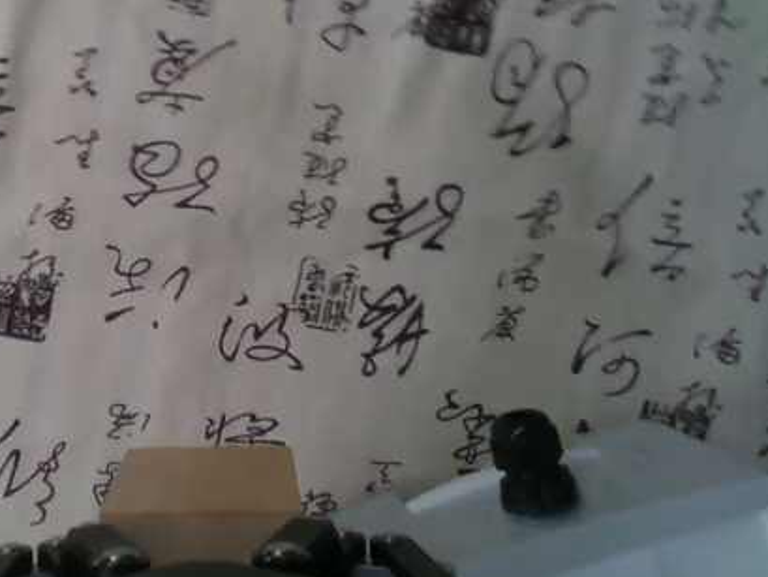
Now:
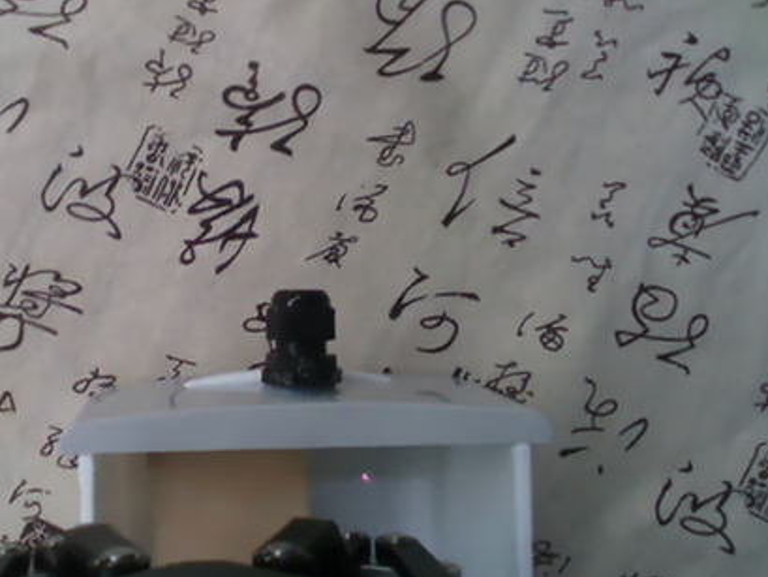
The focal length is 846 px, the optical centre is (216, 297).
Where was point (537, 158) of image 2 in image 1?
[676, 190]
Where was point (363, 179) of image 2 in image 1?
[517, 253]
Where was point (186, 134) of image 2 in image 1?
[339, 256]
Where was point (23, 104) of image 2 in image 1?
[183, 272]
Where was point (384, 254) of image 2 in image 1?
[552, 316]
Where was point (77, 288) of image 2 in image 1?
[274, 423]
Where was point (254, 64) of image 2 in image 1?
[392, 180]
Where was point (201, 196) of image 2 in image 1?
[367, 309]
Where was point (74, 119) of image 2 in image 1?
[232, 272]
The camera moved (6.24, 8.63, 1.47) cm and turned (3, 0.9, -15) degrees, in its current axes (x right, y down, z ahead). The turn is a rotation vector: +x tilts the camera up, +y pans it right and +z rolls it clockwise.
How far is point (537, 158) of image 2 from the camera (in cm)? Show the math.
Same point in image 1: (676, 190)
Lens distortion: small
Without the rotation = (676, 190) rotated by (-3, -0.9, 15) degrees = (665, 354)
Parallax in y = 354 - 158 = 196 px
Pixels from centre = 354 - 297 = 57 px
Depth = (focal length * move down - pixels from centre * move ahead) / parallax = (846 * 8.63 - 57 * 1.47) / 196 = (7300.98 - 83.79) / 196 = 7217.19 / 196 = 36.8 cm
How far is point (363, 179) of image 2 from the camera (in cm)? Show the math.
Same point in image 1: (517, 253)
Lens distortion: small
Without the rotation = (517, 253) rotated by (-3, -0.9, 15) degrees = (498, 374)
Parallax in y = 374 - 179 = 195 px
Pixels from centre = 374 - 297 = 77 px
Depth = (focal length * move down - pixels from centre * move ahead) / parallax = (846 * 8.63 - 77 * 1.47) / 195 = (7300.98 - 113.19) / 195 = 7187.79 / 195 = 36.9 cm
